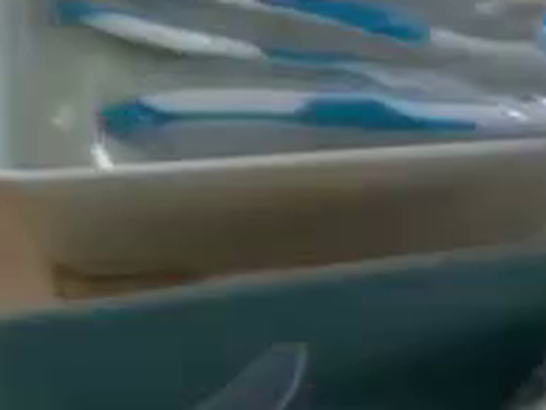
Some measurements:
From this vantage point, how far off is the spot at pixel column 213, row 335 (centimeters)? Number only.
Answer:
20.7
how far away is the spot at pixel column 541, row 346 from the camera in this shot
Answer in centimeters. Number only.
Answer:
23.5
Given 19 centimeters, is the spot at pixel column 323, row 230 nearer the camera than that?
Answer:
no
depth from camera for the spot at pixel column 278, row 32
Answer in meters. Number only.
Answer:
0.290
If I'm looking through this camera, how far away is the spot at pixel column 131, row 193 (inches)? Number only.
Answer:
8.8
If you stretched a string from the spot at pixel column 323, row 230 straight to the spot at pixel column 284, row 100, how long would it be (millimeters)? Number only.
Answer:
40
